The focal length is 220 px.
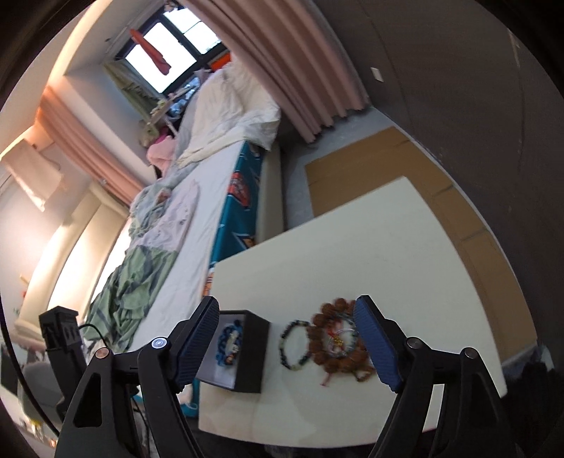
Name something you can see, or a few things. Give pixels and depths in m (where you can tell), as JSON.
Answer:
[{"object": "box", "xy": [250, 352], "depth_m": 0.264}, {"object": "dark bead bracelet", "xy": [294, 345]}]

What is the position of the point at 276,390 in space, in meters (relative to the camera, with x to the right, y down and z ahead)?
(-0.012, 0.202, 0.246)

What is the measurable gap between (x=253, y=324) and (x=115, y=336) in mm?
619

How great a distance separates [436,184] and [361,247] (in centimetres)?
75.9

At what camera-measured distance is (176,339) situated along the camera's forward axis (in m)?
0.08

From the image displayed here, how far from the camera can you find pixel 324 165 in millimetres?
1293

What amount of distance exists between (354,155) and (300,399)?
126.5cm

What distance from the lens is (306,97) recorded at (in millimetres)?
1298

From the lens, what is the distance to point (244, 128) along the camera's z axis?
106.0cm

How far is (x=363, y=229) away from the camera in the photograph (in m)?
0.32

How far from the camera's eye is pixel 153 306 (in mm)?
551

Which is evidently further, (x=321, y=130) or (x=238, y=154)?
(x=321, y=130)

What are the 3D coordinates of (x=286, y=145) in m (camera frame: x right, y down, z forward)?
(0.013, -0.794, 1.660)

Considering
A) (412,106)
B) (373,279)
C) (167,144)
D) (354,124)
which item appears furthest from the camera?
(167,144)

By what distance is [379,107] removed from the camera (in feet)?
4.14

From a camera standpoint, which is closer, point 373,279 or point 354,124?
point 373,279

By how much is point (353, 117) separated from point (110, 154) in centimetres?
237.0

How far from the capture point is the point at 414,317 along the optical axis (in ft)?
0.69
